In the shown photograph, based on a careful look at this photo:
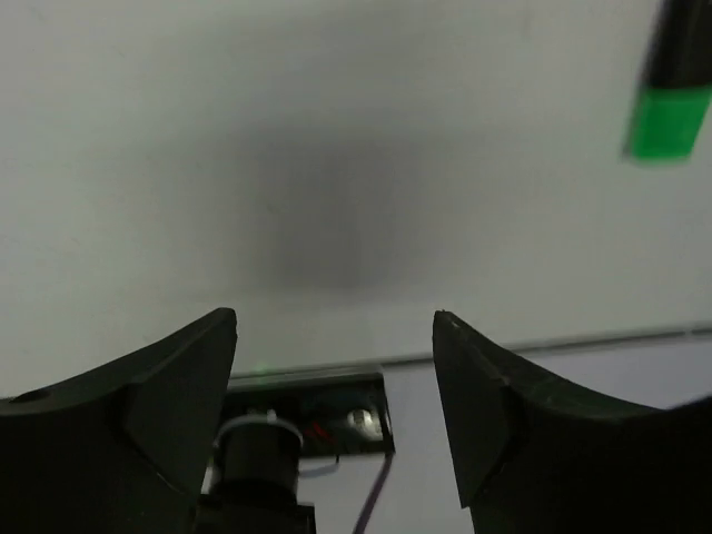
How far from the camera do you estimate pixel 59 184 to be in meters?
0.23

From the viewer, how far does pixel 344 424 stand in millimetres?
345

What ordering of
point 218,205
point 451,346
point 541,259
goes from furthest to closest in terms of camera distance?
point 541,259
point 218,205
point 451,346

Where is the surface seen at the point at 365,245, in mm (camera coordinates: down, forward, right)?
(-15, 251, 10)

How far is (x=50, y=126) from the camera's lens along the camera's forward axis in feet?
0.69

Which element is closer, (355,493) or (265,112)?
(265,112)

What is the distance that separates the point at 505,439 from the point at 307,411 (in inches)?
10.78

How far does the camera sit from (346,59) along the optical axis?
19.1cm

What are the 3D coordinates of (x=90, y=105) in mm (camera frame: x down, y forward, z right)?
(-78, 204, -121)

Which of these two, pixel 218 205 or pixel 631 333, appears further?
pixel 631 333

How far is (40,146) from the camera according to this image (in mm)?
216

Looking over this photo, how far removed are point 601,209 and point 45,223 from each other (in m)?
0.31

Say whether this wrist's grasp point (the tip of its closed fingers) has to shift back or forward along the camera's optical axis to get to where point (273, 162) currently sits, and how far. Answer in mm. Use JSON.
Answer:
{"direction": "forward", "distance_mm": 72}

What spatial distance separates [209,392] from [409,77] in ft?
0.51

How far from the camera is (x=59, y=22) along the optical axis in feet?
0.60

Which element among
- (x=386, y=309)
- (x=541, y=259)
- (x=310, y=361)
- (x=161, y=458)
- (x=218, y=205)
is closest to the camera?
(x=161, y=458)

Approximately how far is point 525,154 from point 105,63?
0.20 meters

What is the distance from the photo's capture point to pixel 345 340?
0.980 ft

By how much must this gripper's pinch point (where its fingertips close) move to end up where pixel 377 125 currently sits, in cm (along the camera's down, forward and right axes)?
(-8.7, 5.9, 2.0)

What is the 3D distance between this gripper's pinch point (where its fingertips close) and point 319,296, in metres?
0.13

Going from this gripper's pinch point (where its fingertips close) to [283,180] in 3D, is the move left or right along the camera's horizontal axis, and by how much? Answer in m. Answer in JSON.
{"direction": "left", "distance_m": 0.028}

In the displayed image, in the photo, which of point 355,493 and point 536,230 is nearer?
point 536,230

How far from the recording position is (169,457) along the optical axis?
3.86 inches

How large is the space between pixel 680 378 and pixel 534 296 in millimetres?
149

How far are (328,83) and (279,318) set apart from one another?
151mm

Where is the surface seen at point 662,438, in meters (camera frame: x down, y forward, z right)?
(0.017, 0.044, 0.032)

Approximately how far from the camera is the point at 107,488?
0.07m
